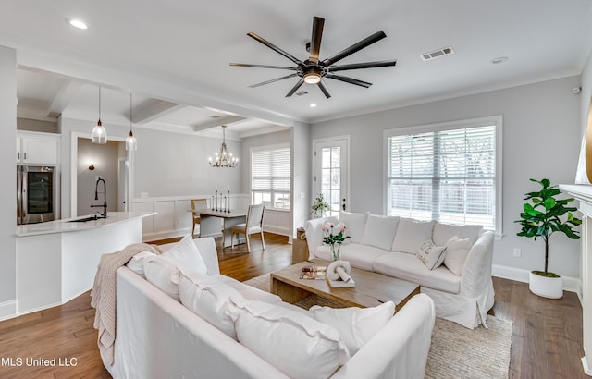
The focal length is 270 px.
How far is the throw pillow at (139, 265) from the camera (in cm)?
187.3
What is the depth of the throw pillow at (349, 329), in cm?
115.1
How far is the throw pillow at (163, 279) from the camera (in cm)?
164.7
